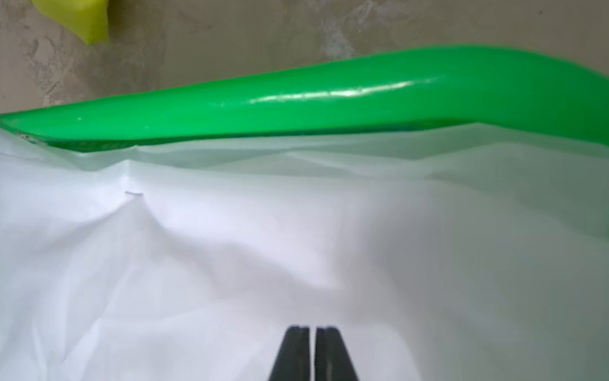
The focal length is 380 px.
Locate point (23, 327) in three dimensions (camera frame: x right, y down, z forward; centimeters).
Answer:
(-14.9, 6.6, 21.3)

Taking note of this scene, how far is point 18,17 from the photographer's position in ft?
1.203

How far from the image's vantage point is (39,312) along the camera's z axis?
0.204 metres

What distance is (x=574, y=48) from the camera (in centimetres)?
14.6

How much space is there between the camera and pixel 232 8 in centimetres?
22.9

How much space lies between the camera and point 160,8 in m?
0.261

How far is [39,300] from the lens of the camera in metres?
0.202

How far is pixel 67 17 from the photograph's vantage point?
27.0 centimetres

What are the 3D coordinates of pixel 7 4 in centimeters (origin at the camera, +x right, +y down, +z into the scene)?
(-30.8, -18.0, 37.4)

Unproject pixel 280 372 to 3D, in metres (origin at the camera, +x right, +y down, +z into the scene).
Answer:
(-0.005, 0.034, 0.082)

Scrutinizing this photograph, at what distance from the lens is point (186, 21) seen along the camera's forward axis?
0.822 feet

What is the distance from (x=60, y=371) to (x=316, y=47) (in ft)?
0.682

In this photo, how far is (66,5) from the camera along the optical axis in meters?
0.267
